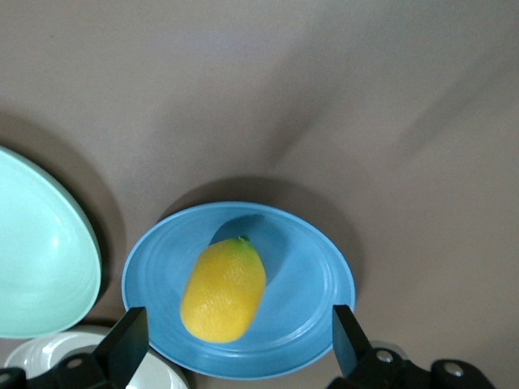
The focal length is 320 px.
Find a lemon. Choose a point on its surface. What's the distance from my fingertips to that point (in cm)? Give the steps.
Where the fingertips would meet: at (240, 310), depth ≈ 16.4 cm
Lemon: at (224, 289), depth ≈ 21.8 cm
Ahead = object depth - fingertip depth = 21.8 - 16.4 = 5.4 cm
Right of the fingertips ≈ -1.5 cm
Down from the fingertips ≈ 0.5 cm
Total distance = sqrt(ahead^2 + right^2 + down^2) = sqrt(5.4^2 + (-1.5)^2 + 0.5^2) = 5.6 cm
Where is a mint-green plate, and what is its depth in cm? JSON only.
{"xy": [49, 249], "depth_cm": 26.4}
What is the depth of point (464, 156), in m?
0.224
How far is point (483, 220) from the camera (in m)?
0.246
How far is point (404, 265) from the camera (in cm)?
26.8
